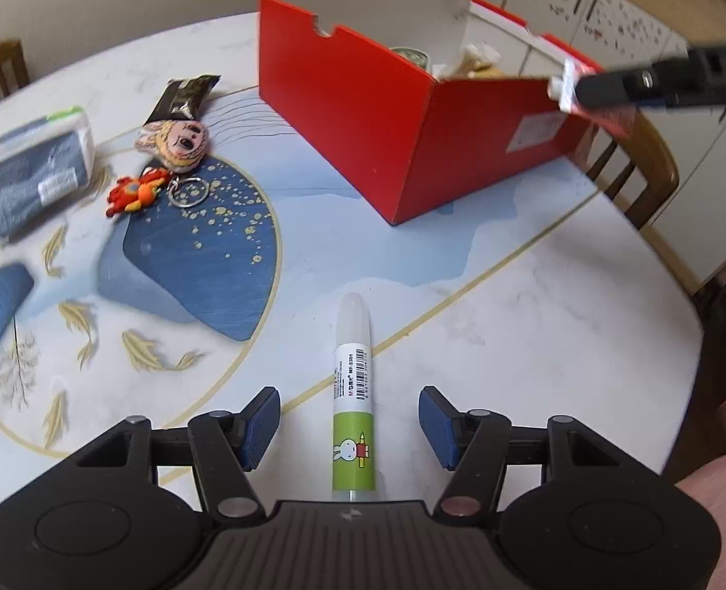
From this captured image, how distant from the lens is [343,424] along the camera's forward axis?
0.164m

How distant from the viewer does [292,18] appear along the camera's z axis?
222mm

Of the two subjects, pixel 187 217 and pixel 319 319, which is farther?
pixel 187 217

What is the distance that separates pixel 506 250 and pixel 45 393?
0.312 m

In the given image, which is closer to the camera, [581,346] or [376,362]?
[376,362]

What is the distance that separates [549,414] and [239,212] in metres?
0.232

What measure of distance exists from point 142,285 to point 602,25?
6.416ft

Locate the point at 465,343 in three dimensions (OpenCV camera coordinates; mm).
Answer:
(59, 28, 212)

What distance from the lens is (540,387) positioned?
0.203 meters

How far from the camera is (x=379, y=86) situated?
19.3 centimetres

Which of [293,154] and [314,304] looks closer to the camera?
[314,304]

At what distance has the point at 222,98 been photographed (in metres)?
0.319

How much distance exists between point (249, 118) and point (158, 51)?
26.3 centimetres

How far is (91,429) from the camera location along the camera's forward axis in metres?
0.151

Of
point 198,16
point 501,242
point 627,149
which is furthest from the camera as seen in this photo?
point 198,16

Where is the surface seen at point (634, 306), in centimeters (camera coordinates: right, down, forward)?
(22.2, 0.8, 25.3)

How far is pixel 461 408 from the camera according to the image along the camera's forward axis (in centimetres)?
19.0

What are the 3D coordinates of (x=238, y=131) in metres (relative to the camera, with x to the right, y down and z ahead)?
(-0.105, -0.140, 0.291)

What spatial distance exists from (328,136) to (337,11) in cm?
15.7

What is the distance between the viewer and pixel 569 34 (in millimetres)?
1285

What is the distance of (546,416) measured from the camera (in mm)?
193

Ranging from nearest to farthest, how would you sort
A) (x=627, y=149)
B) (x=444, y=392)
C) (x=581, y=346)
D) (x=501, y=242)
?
(x=444, y=392) < (x=581, y=346) < (x=501, y=242) < (x=627, y=149)

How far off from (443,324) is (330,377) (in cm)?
7.3
